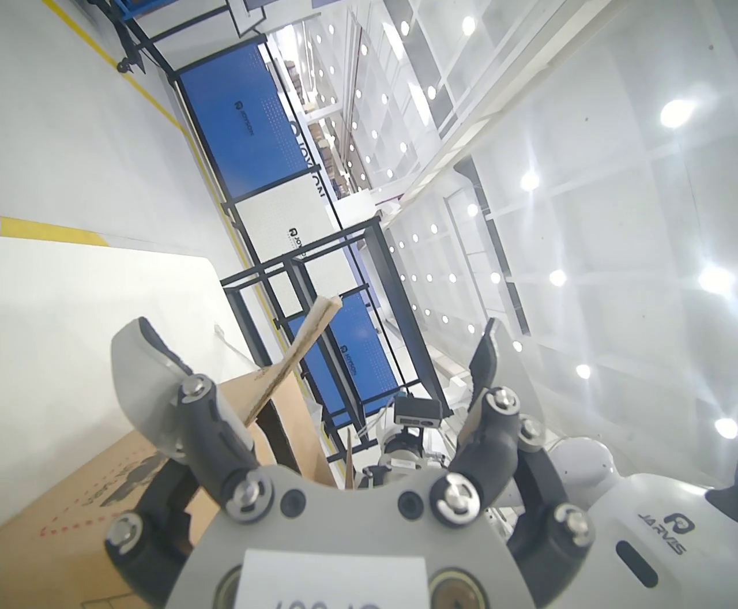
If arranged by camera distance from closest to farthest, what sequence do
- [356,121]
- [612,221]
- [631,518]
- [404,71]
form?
[631,518], [612,221], [404,71], [356,121]

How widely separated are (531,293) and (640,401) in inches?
90.07

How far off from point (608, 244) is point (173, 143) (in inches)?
224.44

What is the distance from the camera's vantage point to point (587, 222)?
412.8cm

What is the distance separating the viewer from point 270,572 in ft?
0.149

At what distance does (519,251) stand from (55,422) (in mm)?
6032

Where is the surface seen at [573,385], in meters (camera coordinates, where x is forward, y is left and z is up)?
(4.829, -4.004, -1.377)

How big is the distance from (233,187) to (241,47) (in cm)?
141.5

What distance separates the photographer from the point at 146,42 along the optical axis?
2.104 meters

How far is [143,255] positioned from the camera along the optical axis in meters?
0.420

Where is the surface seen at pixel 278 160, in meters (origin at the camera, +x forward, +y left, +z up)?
(2.858, 0.776, 1.568)

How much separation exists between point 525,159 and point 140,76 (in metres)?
5.312

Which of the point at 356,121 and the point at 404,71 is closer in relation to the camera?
the point at 404,71

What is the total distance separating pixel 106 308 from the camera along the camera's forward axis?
0.313m

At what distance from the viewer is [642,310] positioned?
386.5 cm

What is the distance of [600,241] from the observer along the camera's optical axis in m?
4.063

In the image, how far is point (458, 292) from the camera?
6747 millimetres

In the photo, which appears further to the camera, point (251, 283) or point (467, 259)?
point (467, 259)

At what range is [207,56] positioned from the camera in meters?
2.652

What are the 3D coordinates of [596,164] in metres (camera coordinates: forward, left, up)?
(3.716, -3.499, 2.078)

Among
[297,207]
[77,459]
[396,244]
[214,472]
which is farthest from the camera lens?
[396,244]

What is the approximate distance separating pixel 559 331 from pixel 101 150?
6217 millimetres

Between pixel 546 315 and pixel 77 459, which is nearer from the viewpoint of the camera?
pixel 77 459
